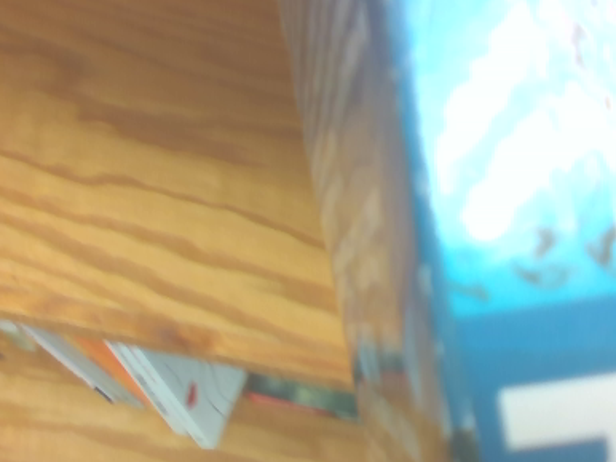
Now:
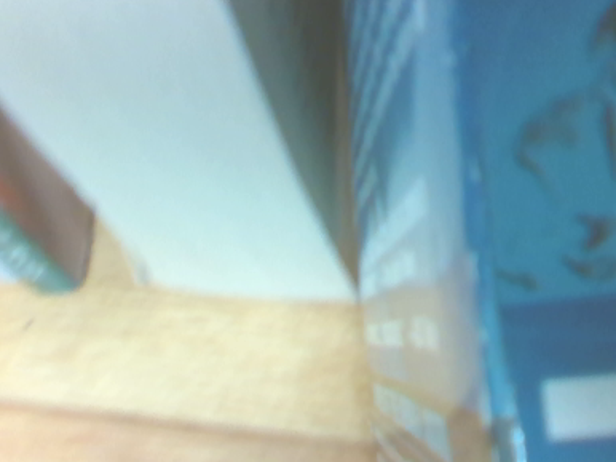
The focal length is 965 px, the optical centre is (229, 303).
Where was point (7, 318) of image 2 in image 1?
out of view
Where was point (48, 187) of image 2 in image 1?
out of view
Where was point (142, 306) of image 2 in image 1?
out of view
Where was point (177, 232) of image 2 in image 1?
out of view
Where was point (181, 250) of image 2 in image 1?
out of view
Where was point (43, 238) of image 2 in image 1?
out of view
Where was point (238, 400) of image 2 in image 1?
out of view
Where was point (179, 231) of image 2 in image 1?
out of view
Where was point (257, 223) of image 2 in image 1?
out of view
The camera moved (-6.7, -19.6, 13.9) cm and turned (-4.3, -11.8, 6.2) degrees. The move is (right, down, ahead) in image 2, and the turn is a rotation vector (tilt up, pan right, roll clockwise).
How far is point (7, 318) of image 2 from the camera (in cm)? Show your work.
Match in image 1: out of view, so can't triangulate
Depth: about 18.1 cm
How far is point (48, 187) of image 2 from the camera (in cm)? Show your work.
Match in image 1: out of view, so can't triangulate
Depth: about 16.7 cm
